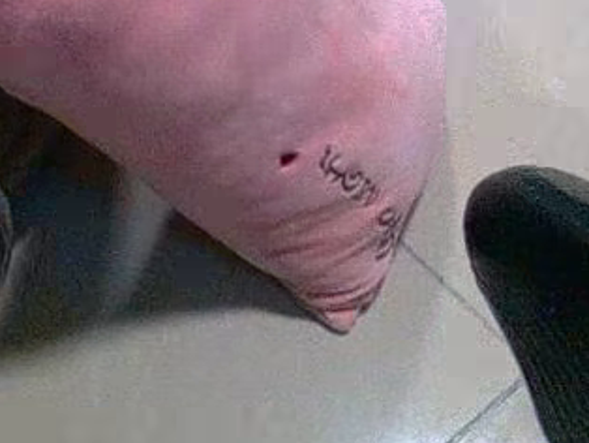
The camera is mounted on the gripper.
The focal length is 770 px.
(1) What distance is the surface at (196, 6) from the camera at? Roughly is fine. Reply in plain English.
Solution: The surface at (196, 6) has a depth from the camera of 0.29 m.
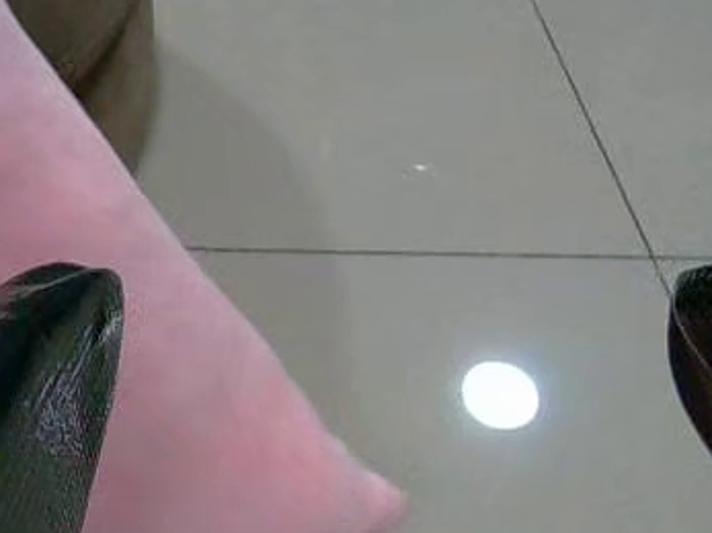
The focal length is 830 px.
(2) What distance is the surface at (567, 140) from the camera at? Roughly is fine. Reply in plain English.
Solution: The surface at (567, 140) has a depth from the camera of 0.86 m.
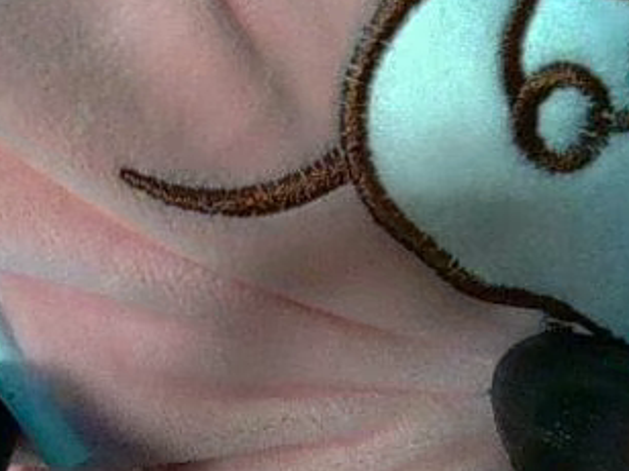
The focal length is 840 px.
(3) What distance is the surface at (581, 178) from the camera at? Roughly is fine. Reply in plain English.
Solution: The surface at (581, 178) has a depth from the camera of 0.09 m.
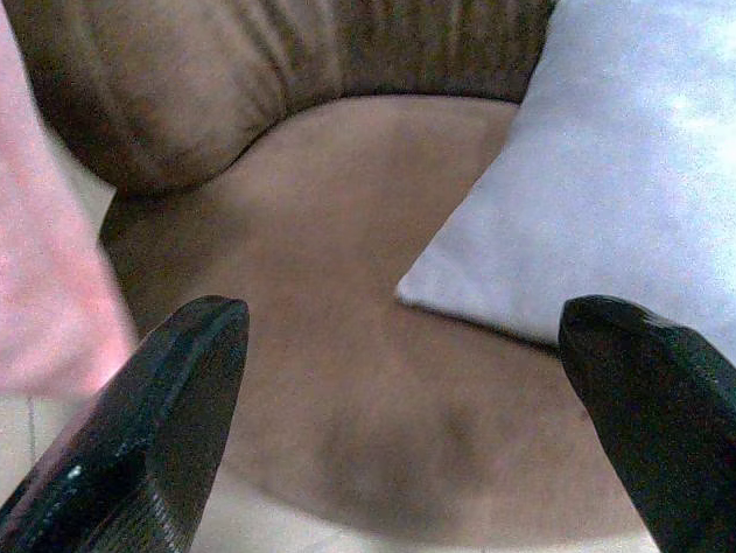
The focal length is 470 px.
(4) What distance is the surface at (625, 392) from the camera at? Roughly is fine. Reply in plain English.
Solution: The surface at (625, 392) has a depth from the camera of 0.08 m.
